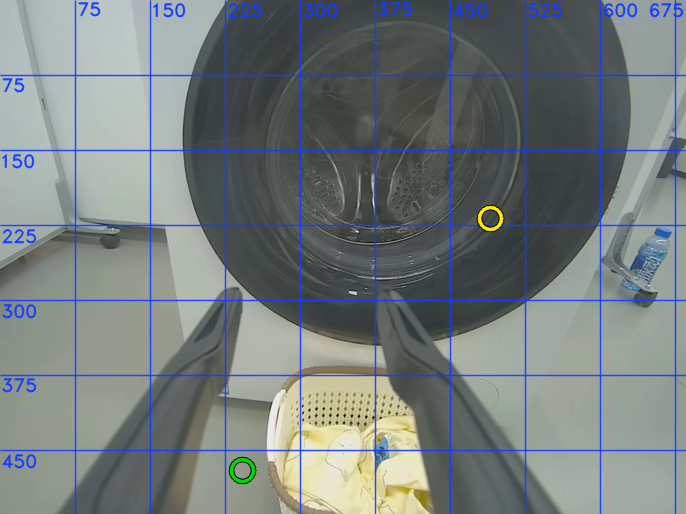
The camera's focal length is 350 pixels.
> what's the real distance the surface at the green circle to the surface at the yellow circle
Estimated: 20.1 inches.
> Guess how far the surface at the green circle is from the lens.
I'd say 21.1 inches.
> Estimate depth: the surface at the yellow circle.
Estimated at 17.8 inches.
